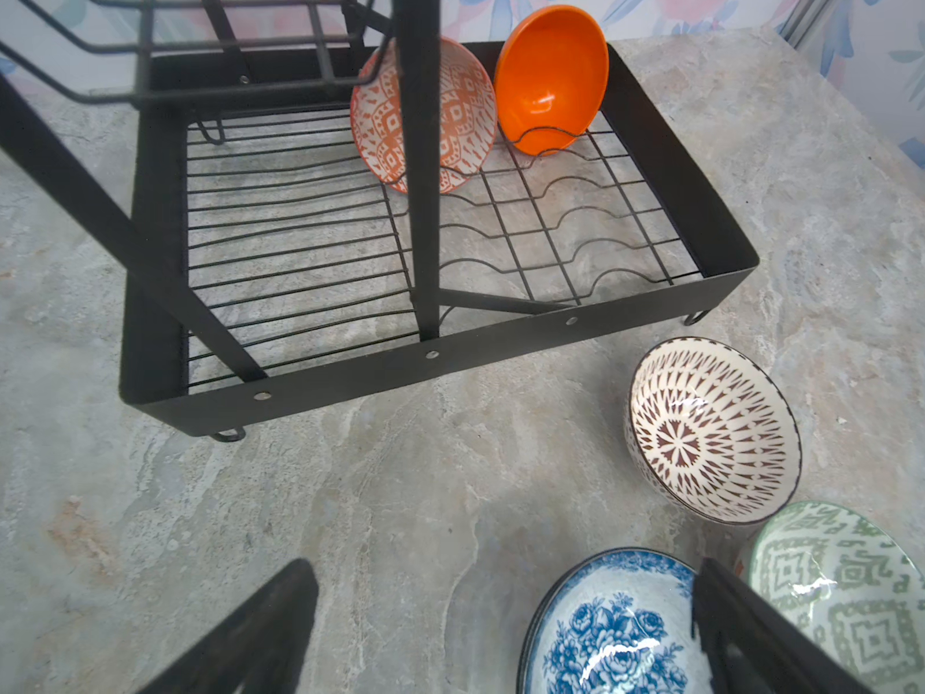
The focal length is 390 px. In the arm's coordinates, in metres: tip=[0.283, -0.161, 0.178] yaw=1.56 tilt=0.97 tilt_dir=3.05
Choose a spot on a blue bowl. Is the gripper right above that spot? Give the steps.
Blue bowl: at (608, 631)
Spot straight below the gripper: (468, 581)
Gap right in the picture ≈ 0.075 m
Gap up in the picture ≈ -0.023 m
Picture right, in the arm's axes = (cos(yaw), sin(yaw)) = (cos(1.56), sin(1.56)) = (0.011, 1.000)
Picture up, in the arm's axes = (-sin(yaw), cos(yaw)) = (-1.000, 0.011)
Move = gap right × picture right + gap up × picture up = 0.075 × (0.011, 1.000) + (-0.023) × (-1.000, 0.011) = (0.024, 0.075) m
Target = tip + move = (0.283, -0.161) + (0.024, 0.075) = (0.307, -0.086) m
Distance to move = √(0.024² + 0.075²) = 0.079 m
Lined up (within 0.02 m)? 0.079 ≥ 0.02, so no
